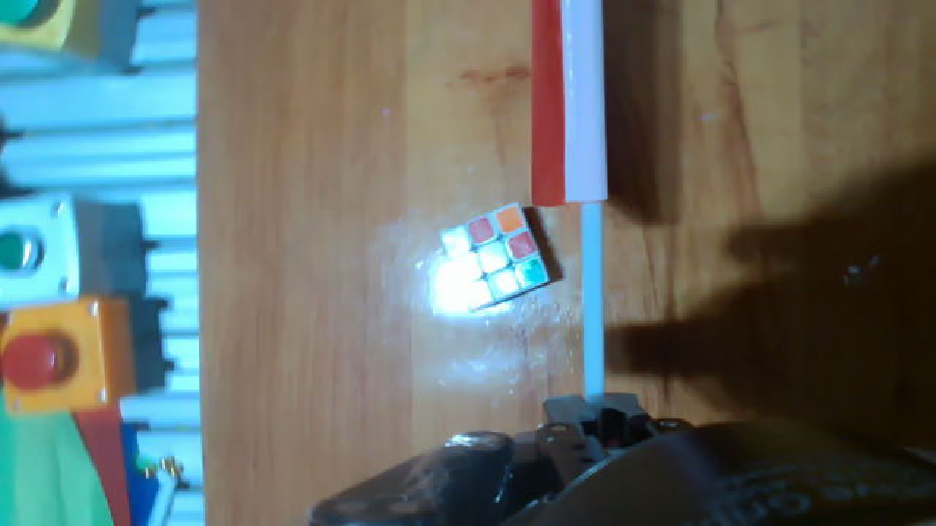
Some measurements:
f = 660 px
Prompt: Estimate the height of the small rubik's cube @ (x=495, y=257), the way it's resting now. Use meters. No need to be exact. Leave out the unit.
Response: 0.05

